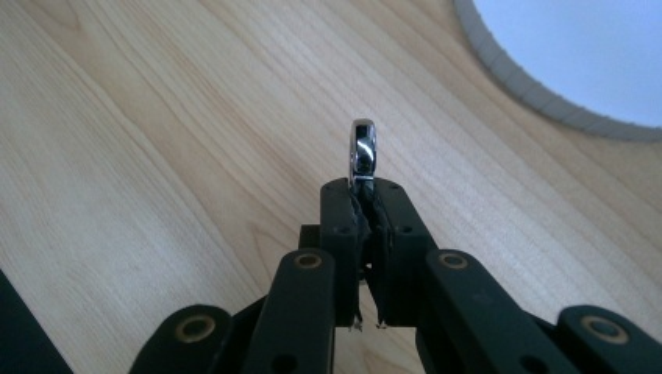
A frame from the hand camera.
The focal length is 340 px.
Give the 3D distance separating the wooden table at (156, 156) and pixel (411, 359). Use m. Round it.
=> Roughly 0.15 meters.
Let me know the depth of the wooden table at (156, 156). Use m. Round it.
=> Roughly 0.16 meters.
Estimate, in the real 3D scene, the distance from pixel (536, 218) to pixel (211, 97). Use m. Round it.
=> Roughly 0.16 meters.
Looking at this photo, what's the depth of pixel (231, 83) (m)? Round it.
=> Roughly 0.17 meters.
Range to pixel (536, 218) (m)? Round it.
=> Roughly 0.15 meters.
